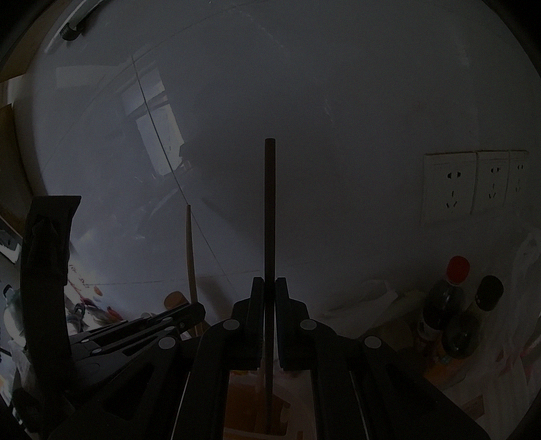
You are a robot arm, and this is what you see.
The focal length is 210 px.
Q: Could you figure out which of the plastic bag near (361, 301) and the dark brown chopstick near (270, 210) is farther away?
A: The plastic bag
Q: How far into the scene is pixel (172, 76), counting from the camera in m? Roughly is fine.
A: 0.15 m
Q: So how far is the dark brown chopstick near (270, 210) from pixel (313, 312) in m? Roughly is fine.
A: 0.24 m
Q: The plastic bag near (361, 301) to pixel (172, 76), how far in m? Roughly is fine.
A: 0.35 m
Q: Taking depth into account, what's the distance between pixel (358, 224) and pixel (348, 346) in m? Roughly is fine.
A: 0.17 m
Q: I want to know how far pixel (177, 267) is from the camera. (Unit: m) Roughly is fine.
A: 0.28 m
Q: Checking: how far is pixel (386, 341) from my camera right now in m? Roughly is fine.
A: 0.24 m
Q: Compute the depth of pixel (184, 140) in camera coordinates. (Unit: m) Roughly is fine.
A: 0.19 m
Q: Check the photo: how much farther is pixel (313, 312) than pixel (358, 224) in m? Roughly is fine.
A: 0.08 m
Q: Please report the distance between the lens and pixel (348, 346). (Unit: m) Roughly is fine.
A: 0.07 m
